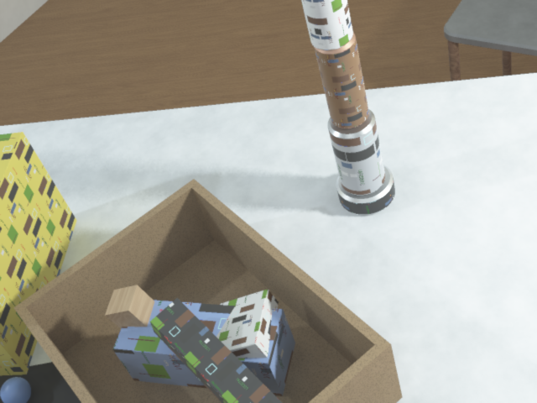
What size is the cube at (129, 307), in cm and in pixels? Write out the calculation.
Real size ≈ 5.7 cm
Edge pixels: (124, 326), (137, 284)
Apparent size = √((137 - 124)² + (326 - 284)²) = 44 px
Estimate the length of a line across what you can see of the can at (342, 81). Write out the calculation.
Real size ≈ 5.2 cm
Edge pixels: (323, 86), (362, 77)
Apparent size = √((362 - 323)² + (86 - 77)²) = 40 px
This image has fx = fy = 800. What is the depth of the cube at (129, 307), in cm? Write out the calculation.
Depth = focal length × real size / apparent size = 800 × 5.7 / 44 = 103.6 cm
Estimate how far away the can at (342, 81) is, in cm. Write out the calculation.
Depth = focal length × real size / apparent size = 800 × 5.2 / 40 = 104.0 cm
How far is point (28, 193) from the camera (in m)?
1.17
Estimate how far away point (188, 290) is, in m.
1.15
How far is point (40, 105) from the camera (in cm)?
311.2
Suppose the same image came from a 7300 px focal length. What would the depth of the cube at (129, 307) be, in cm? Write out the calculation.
Depth = focal length × real size / apparent size = 7300 × 5.7 / 44 = 945.7 cm
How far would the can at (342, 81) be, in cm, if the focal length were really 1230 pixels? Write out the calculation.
Depth = focal length × real size / apparent size = 1230 × 5.2 / 40 = 159.9 cm
